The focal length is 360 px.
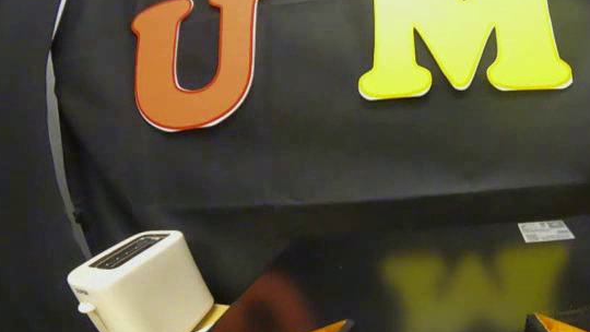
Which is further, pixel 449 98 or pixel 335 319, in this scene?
pixel 449 98

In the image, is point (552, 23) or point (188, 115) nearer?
point (552, 23)

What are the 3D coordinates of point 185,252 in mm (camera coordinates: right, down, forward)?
(-182, 143, 516)

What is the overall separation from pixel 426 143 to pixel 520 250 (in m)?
0.264

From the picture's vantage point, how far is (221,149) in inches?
22.02

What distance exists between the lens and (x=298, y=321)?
19.7cm

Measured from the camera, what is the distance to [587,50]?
0.354m

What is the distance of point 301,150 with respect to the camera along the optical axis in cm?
51.5

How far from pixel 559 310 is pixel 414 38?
441 millimetres

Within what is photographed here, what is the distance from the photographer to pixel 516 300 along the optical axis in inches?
6.14

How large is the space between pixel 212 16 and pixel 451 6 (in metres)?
0.398

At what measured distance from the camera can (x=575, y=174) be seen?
37.5cm

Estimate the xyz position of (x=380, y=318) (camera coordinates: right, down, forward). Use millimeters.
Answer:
(43, 100, 181)

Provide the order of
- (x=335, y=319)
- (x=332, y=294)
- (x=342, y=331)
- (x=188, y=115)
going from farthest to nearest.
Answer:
(x=188, y=115), (x=332, y=294), (x=335, y=319), (x=342, y=331)

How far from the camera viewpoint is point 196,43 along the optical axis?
0.569 metres

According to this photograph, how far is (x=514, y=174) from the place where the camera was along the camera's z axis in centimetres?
41.0

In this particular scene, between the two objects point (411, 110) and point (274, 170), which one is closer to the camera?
point (411, 110)

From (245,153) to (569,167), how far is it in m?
0.489

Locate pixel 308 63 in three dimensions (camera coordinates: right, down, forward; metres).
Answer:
(0.011, -0.170, 0.504)

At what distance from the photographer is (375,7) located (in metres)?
0.468

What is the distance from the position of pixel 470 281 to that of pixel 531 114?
341mm

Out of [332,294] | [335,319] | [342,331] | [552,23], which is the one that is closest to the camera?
[342,331]
